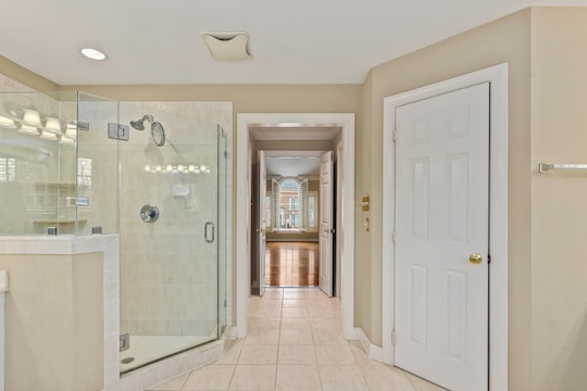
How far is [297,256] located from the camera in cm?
806

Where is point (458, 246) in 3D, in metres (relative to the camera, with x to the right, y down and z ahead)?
(1.10, 0.34, 2.19)

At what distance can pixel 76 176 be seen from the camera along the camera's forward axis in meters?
2.02

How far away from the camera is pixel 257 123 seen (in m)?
3.14

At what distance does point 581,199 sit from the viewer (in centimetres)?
193

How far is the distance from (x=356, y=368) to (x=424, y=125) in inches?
76.1

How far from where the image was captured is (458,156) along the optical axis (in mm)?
2209

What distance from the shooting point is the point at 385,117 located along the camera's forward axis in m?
2.65

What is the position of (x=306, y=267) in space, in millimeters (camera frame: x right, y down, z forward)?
(254, 1510, 6688)

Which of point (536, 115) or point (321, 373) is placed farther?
point (321, 373)

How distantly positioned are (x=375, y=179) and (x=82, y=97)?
2197 mm

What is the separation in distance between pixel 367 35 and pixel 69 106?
2320 millimetres

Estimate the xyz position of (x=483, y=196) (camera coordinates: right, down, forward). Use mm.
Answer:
(1196, 6, 2080)

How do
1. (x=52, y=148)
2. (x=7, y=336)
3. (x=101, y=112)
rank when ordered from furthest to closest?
(x=52, y=148) → (x=101, y=112) → (x=7, y=336)

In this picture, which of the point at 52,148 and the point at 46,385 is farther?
the point at 52,148

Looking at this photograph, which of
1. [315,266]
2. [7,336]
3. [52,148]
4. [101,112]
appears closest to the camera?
[7,336]

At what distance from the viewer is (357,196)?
10.3ft

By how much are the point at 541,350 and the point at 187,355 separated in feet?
7.72

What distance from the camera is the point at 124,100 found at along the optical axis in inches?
122

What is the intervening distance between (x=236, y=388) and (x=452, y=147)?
2.23 m

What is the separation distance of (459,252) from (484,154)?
0.65 meters

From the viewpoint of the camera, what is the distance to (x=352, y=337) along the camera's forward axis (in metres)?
3.10

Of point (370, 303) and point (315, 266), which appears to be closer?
point (370, 303)
